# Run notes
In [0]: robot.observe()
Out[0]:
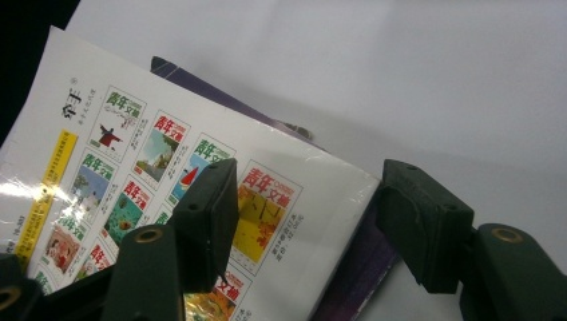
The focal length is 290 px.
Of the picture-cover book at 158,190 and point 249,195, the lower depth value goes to point 249,195.
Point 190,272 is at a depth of 7.0 cm.
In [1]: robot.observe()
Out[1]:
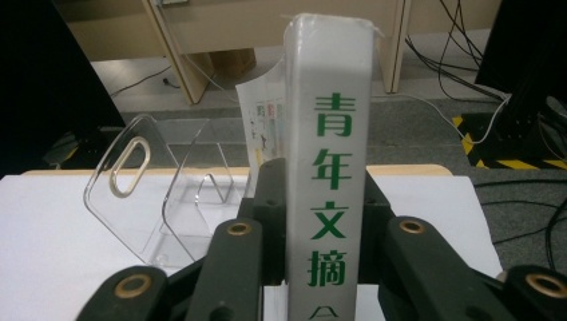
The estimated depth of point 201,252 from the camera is 35.4 cm.
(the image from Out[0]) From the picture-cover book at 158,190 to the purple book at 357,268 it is 9.3 cm.
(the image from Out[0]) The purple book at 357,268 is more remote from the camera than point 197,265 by 4.4 cm.
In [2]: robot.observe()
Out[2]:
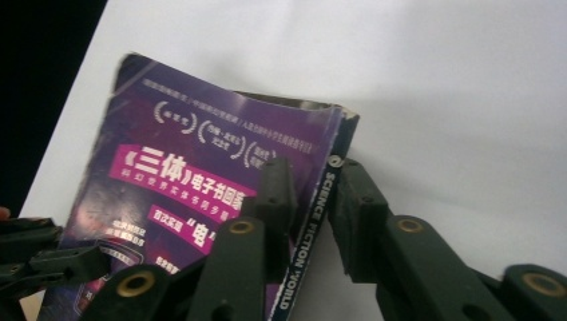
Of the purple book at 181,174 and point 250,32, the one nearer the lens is the purple book at 181,174.
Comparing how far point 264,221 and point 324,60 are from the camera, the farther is point 324,60.
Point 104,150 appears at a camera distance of 19.1 cm.
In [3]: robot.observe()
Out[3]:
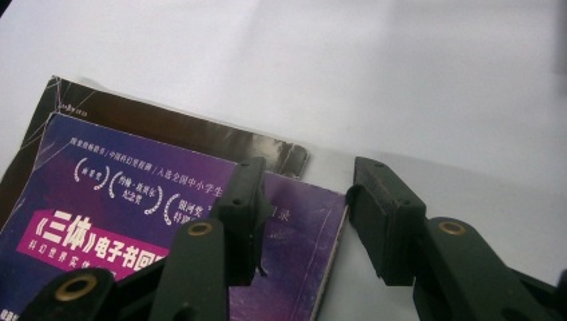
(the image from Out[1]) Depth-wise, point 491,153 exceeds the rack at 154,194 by 83.4 cm.
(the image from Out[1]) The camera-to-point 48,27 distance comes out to 115.7 cm.
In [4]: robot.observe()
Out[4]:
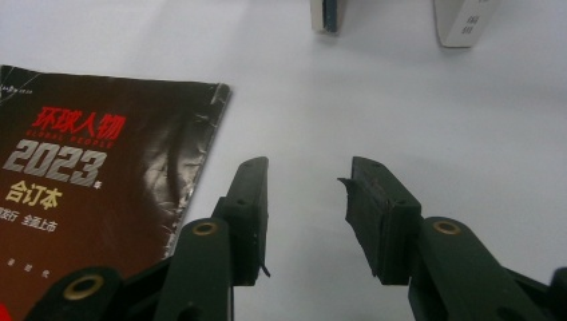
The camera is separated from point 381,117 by 15.6 cm.
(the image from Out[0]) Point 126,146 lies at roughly 14.7 cm from the camera.
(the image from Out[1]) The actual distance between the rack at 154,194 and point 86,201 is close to 11.5 cm.
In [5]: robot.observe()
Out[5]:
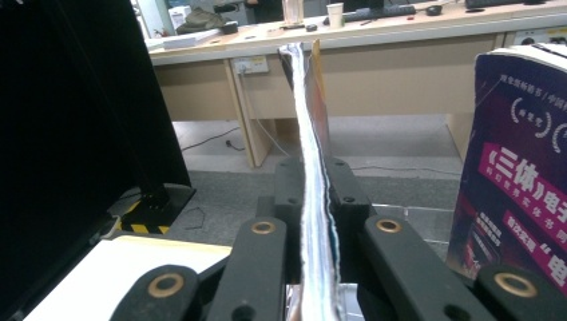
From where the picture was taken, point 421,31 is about 116.0 cm away.
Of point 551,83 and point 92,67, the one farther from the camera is point 92,67.
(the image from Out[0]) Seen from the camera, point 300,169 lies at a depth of 9.2 cm.
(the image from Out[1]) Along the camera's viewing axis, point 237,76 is 198.6 cm out.
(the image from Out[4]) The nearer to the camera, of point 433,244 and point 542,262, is point 433,244.
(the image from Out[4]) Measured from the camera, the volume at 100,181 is 17.1 cm away.
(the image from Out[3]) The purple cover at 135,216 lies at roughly 13.8 cm from the camera.
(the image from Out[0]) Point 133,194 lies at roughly 14.2 cm from the camera.
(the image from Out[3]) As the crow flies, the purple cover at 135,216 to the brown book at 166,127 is 5.0 cm.
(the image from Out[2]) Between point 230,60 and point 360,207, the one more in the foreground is point 360,207.
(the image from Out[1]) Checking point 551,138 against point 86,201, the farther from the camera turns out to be point 551,138.
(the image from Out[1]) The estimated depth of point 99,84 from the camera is 136.4 cm.
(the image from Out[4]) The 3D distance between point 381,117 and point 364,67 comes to 3.6 cm.
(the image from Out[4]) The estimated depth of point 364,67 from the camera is 17.2 cm.
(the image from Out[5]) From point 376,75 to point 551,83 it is 128.1 cm.
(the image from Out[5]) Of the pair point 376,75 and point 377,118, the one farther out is point 377,118.
